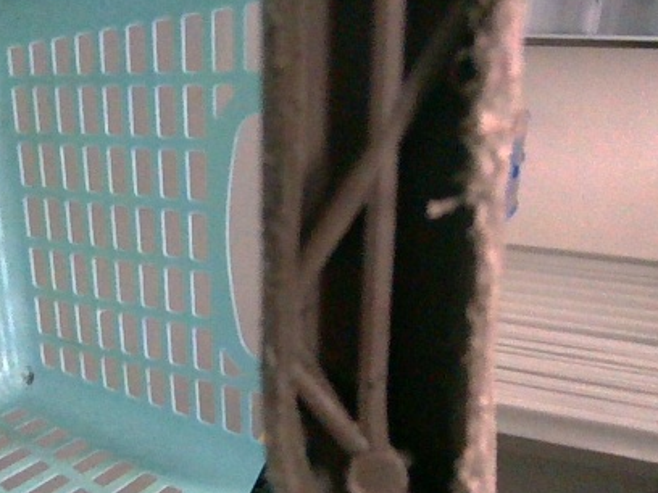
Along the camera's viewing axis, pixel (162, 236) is 29.7 cm out.
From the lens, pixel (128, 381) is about 32.5 cm away.
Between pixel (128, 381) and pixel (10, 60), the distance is 17.0 cm.
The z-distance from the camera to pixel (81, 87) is 29.5 cm.
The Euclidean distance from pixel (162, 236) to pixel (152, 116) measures 5.4 cm.
